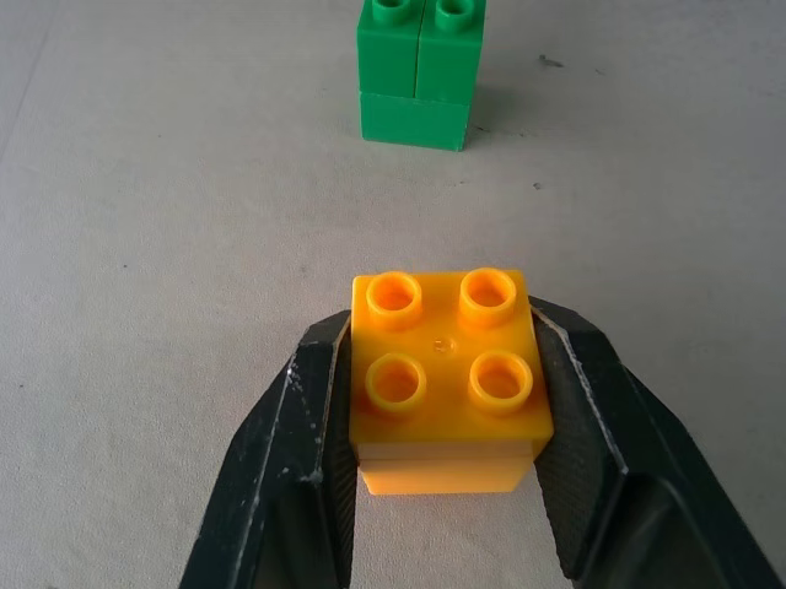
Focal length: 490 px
what is distance of the yellow cube to the camera
around 80 millimetres
Would a 70 millimetres slot accommodate the yellow cube widthwise? (yes/no)
yes
